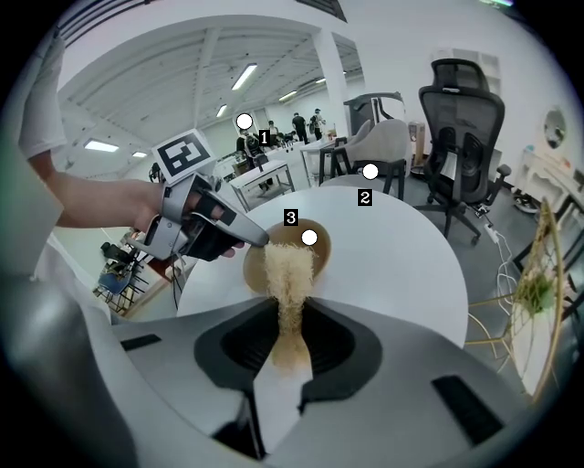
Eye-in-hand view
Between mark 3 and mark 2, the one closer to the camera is mark 3.
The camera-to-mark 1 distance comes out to 4.390 m.
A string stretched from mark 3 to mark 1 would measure 6.337 m.
